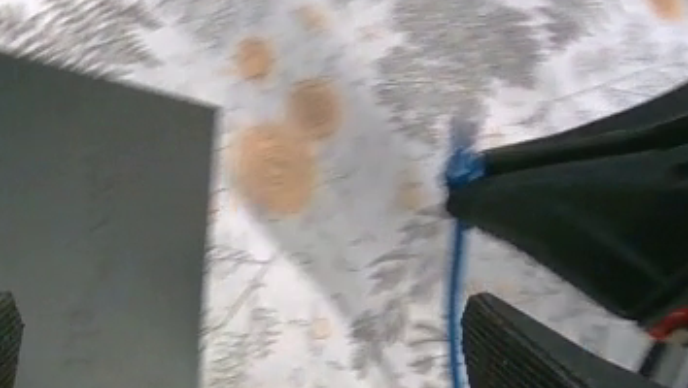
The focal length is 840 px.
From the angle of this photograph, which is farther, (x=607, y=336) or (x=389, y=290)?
(x=607, y=336)

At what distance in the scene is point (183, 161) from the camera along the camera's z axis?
340mm

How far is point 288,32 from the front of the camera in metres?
0.42

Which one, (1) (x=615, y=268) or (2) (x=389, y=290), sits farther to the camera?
(2) (x=389, y=290)

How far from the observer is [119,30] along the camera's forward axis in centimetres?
36.7

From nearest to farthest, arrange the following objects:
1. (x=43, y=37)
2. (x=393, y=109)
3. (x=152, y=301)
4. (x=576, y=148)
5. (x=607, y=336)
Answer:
(x=576, y=148) < (x=152, y=301) < (x=43, y=37) < (x=393, y=109) < (x=607, y=336)

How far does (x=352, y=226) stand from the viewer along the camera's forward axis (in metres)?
0.41

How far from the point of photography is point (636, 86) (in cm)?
57.4

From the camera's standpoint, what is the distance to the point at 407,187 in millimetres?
440

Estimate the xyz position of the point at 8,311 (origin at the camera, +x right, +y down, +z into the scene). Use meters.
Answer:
(-0.057, 0.020, 0.137)

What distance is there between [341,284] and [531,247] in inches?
4.59

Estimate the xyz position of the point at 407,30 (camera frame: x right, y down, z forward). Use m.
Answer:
(0.033, -0.091, 0.468)

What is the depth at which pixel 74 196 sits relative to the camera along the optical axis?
1.019ft

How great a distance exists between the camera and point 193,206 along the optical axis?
338 mm

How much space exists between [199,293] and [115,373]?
4.7 centimetres

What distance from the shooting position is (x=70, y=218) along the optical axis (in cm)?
30.7

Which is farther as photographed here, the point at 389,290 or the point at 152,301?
the point at 389,290

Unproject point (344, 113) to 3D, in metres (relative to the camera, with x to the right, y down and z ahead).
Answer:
(-0.001, -0.041, 0.428)

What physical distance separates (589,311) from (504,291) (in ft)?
0.21

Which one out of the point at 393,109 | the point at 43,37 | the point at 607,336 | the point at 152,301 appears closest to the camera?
the point at 152,301

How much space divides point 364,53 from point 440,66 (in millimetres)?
52

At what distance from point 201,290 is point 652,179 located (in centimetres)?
16.9

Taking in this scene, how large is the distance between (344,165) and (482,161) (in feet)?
0.41
